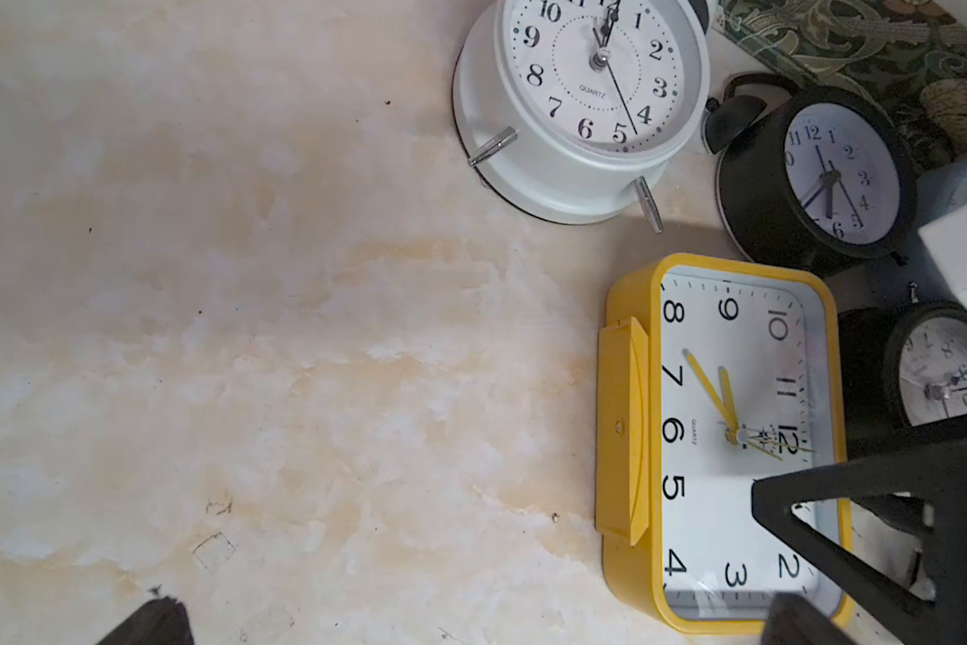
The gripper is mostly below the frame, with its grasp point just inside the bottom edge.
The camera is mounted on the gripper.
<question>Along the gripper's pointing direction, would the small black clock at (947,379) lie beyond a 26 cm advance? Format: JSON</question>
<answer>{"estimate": false}</answer>
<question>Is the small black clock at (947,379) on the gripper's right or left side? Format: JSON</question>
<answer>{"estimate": "right"}</answer>
